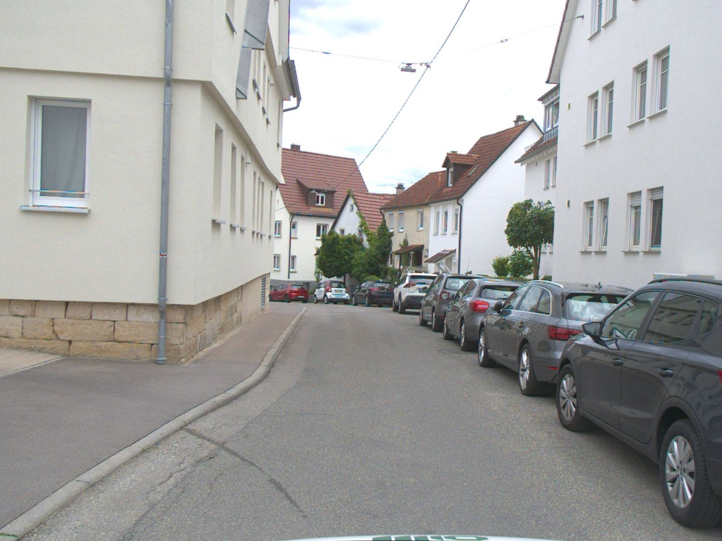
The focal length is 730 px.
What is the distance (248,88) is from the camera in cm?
1290

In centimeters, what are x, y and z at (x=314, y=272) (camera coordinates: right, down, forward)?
(-416, 20, 6599)

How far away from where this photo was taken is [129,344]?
1038cm

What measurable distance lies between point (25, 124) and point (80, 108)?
0.74m

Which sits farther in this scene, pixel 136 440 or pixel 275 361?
pixel 275 361

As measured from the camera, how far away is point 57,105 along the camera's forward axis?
10282 millimetres

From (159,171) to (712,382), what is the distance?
7.87 metres

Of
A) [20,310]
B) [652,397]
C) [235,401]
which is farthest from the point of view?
[20,310]

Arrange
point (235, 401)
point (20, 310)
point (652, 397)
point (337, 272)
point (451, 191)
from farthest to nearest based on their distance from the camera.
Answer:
1. point (337, 272)
2. point (451, 191)
3. point (20, 310)
4. point (235, 401)
5. point (652, 397)

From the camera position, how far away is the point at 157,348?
10372mm

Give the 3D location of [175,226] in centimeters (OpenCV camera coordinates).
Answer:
(-256, -58, 1020)

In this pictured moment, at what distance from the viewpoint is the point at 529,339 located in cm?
956

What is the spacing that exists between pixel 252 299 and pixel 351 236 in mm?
35621

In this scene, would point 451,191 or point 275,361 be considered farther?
point 451,191

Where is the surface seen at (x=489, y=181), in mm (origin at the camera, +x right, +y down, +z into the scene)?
(7171, -4770, 40363)

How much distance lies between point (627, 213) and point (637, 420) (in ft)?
39.5

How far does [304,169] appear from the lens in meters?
68.6

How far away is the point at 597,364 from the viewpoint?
6.53m

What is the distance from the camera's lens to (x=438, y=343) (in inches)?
618

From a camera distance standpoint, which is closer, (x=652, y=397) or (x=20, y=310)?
(x=652, y=397)

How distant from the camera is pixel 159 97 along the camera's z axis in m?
10.2

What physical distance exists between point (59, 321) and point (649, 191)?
11.9m

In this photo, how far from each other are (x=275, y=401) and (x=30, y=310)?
4.02m
